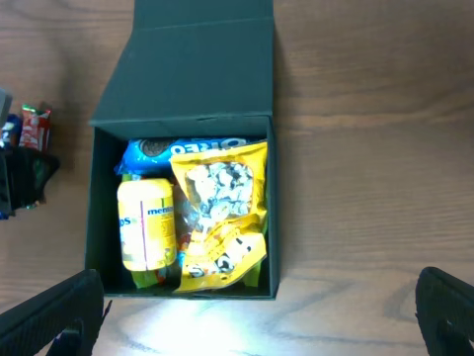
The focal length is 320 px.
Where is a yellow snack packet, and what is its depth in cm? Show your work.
Pixel: (219, 174)
Opposite edges: (218, 150), (223, 286)
Size in the image = sqrt((223 - 218)^2 + (286 - 150)^2) = 136 px
Actual size ≈ 14.3 cm
Distance = focal length * actual size / size in the image = 320 * 14.3 / 136 = 33.6 cm
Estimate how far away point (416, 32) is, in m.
0.405
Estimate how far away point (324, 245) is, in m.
0.377
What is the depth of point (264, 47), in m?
0.394
